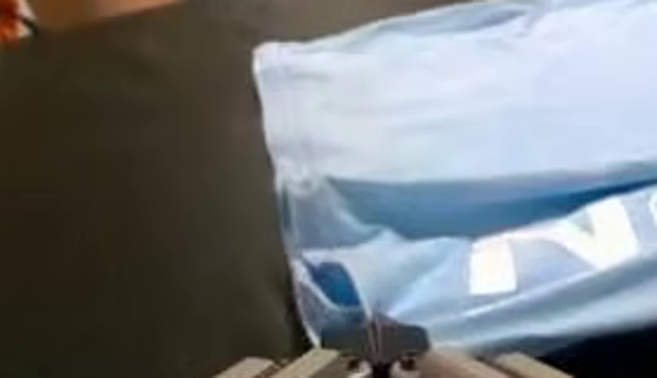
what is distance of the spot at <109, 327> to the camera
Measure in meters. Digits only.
0.308

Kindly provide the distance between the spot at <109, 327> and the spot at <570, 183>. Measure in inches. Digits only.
7.5

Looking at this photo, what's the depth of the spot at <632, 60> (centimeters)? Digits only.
39.8

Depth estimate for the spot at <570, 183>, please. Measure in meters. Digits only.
0.303

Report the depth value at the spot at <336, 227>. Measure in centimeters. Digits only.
29.8

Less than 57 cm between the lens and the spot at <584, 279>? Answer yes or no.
Yes

